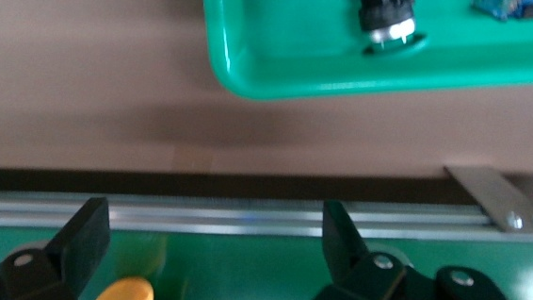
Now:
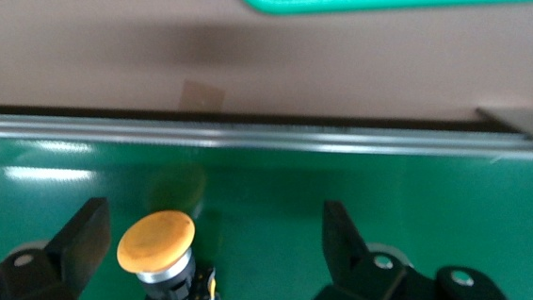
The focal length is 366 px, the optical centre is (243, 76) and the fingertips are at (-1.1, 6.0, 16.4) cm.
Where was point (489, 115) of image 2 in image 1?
[453, 175]
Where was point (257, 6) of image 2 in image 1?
[239, 92]
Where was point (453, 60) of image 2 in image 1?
[422, 128]
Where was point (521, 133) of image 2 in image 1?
[476, 205]
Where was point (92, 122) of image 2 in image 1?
[73, 199]
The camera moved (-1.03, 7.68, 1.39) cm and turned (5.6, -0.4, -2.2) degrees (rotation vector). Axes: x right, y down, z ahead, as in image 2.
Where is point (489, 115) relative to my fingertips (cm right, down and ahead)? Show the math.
Match in image 1: (453, 175)
Lens distortion: small
With the camera's turn undone = (453, 175) rotated by (-5.6, 0.4, 2.2) degrees = (459, 224)
Parallax in y = 224 − 115 = 109 px
Pixels from centre = 224 − 76 = 148 px
Depth = (focal length × move down − pixels from centre × move ahead) / parallax = (366 × 7.68 − 148 × 1.39) / 109 = (2810.88 − 205.72) / 109 = 2605.16 / 109 = 23.9 cm
Right of the camera ≈ 16.3 cm
Down from the camera ≈ 2.6 cm
From the fingertips = (right, down, depth) − fingertips = (16.3, 2.6, 23.9) − (-1.1, 6.0, 16.4) = (17.4, -3.4, 7.5) cm
Between the fingers? no
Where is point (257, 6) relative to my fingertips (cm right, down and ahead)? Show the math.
Match in image 1: (239, 92)
Lens distortion: small
With the camera's turn undone = (239, 92) rotated by (-5.6, 0.4, 2.2) degrees = (240, 128)
Parallax in y = 128 − 6 = 122 px
Pixels from centre = 128 − 76 = 52 px
Depth = (focal length × move down − pixels from centre × move ahead) / parallax = (366 × 7.68 − 52 × 1.39) / 122 = (2810.88 − 72.28) / 122 = 2738.6 / 122 = 22.4 cm
Right of the camera = (x − centre x) × depth / focal length = (257 − 243) × 22.4 / 366 = 0.9 cm
Down from the camera = (y − centre y) × depth / focal length = (6 − 76) × 22.4 / 366 = -4.3 cm
From the fingertips = (right, down, depth) − fingertips = (0.9, -4.3, 22.4) − (-1.1, 6.0, 16.4) = (2.0, -10.3, 6.0) cm
Between the fingers? no
